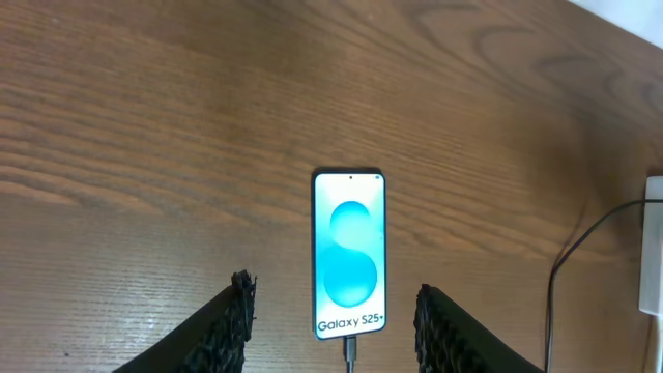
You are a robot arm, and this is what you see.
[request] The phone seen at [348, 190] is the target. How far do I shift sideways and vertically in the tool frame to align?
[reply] Go 1.4 centimetres to the right and 7.4 centimetres down.
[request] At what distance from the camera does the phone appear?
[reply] Roughly 32.6 centimetres.
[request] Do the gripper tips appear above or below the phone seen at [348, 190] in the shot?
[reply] In the shot, the gripper tips are below the phone seen at [348, 190].
